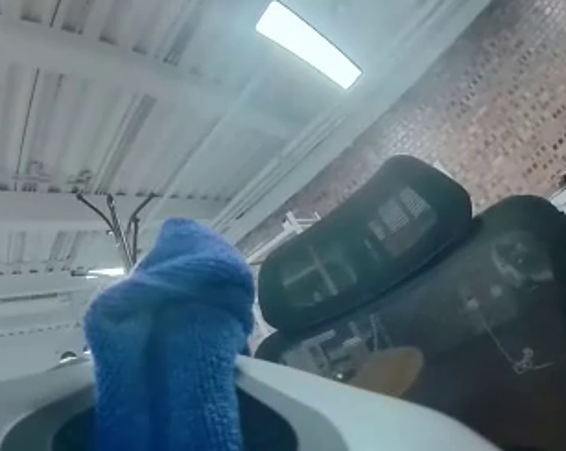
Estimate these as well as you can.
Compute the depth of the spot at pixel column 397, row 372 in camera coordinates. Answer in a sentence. Relative to the camera, the spot at pixel column 397, row 372 sits at a depth of 15.3 inches.
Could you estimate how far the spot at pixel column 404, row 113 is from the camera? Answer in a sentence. From where the picture was taken, the spot at pixel column 404, row 113 is about 109.7 inches away.
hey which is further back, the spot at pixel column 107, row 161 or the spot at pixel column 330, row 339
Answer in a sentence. Given the spot at pixel column 107, row 161 and the spot at pixel column 330, row 339, the farther one from the lens is the spot at pixel column 107, row 161.
